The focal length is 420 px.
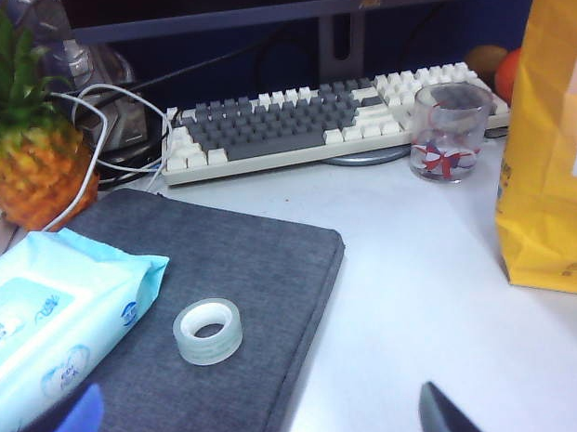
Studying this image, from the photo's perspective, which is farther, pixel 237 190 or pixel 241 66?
pixel 241 66

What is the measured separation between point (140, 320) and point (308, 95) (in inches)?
14.96

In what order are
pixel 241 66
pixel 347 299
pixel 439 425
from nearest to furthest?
1. pixel 439 425
2. pixel 347 299
3. pixel 241 66

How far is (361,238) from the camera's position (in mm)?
414

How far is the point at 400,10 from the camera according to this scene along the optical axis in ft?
1.935

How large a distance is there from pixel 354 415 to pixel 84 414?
226 millimetres

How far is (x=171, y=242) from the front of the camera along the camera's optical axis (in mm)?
396

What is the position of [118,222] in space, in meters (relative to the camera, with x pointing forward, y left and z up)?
(0.425, 0.169, -0.007)

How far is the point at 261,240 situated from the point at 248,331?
0.100 metres

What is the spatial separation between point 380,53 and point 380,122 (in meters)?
0.156

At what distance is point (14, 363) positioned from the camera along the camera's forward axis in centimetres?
25.4

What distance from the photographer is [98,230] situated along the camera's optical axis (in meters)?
0.416

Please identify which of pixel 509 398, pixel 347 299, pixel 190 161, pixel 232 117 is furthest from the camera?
pixel 232 117

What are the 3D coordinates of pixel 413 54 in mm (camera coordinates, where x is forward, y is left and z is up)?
(634, -189, 243)

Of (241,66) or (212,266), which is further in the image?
(241,66)

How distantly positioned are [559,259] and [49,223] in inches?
18.29

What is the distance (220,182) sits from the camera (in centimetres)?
51.9

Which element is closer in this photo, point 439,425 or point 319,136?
point 439,425

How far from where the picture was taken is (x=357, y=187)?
486 mm

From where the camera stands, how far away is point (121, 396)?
0.274m

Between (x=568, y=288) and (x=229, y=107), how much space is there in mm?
436

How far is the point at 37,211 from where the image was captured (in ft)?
1.398

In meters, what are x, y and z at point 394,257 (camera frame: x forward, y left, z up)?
(0.389, -0.098, -0.039)
